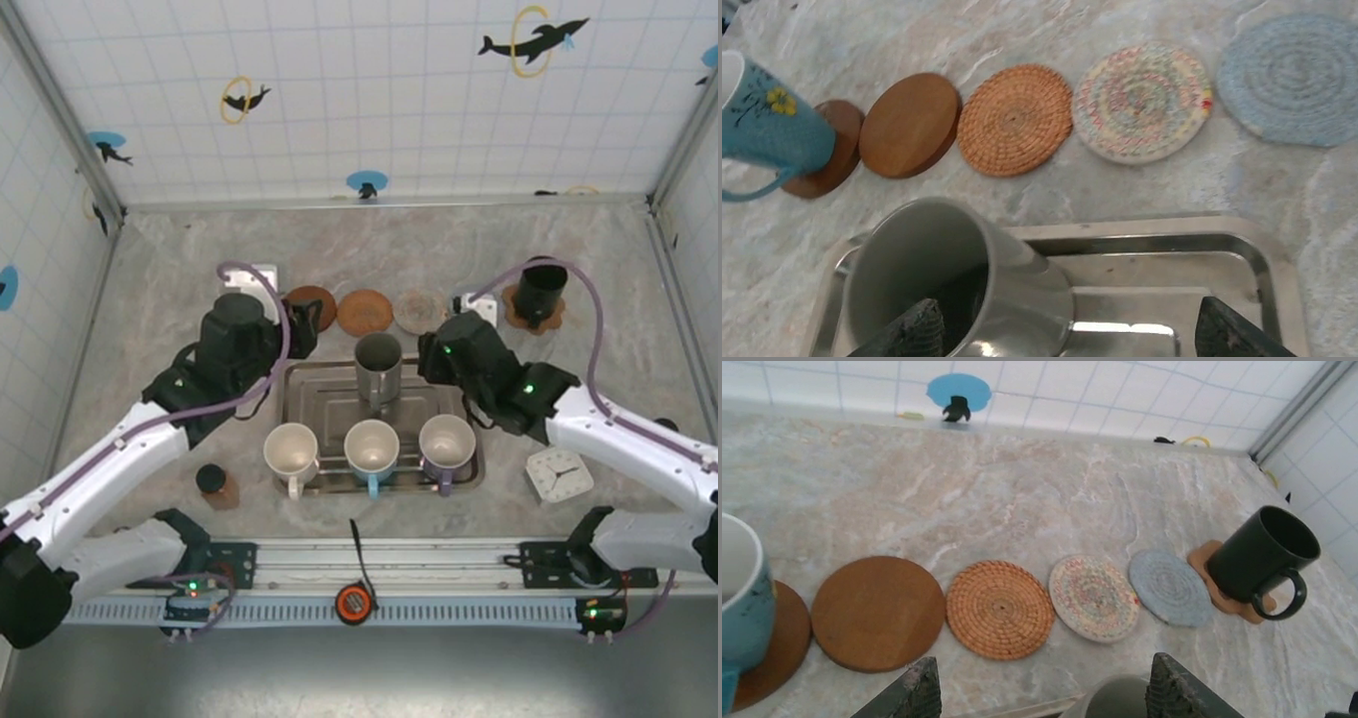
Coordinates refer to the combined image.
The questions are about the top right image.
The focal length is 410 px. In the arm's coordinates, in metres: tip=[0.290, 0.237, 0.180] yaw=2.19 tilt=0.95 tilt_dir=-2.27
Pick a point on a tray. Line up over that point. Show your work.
Tray: pixel (1192, 243)
Where the gripper would land: (1167, 350)
Error right in the image ≈ 0.022 m
Error up in the image ≈ 0.060 m
Image right, in the arm's axes = (cos(yaw), sin(yaw)) = (cos(2.19), sin(2.19)) = (-0.580, 0.814)
Image up, in the arm's axes = (-sin(yaw), cos(yaw)) = (-0.814, -0.580)
Move = error right · image right + error up · image up = 0.022 · (-0.580, 0.814) + 0.060 · (-0.814, -0.580) = (-0.062, -0.017) m
Goal = tip + move = (0.290, 0.237) + (-0.062, -0.017) = (0.228, 0.220) m
Length of the move = √((-0.062)² + (-0.017)²) = 0.064 m
Lined up to begin with (within 0.02 m)? 0.064 ≥ 0.02, so no
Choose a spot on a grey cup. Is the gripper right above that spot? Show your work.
Grey cup: pixel (947, 277)
Where the gripper would land: (1167, 350)
Error right in the image ≈ -0.116 m
Error up in the image ≈ 0.040 m
Image right, in the arm's axes = (cos(yaw), sin(yaw)) = (cos(2.19), sin(2.19)) = (-0.580, 0.814)
Image up, in the arm's axes = (-sin(yaw), cos(yaw)) = (-0.814, -0.580)
Move = error right · image right + error up · image up = -0.116 · (-0.580, 0.814) + 0.040 · (-0.814, -0.580) = (0.035, -0.118) m
Goal = tip + move = (0.290, 0.237) + (0.035, -0.118) = (0.325, 0.119) m
Length of the move = √(0.035² + (-0.118)²) = 0.123 m
Lined up (within 0.02 m)? 0.123 ≥ 0.02, so no
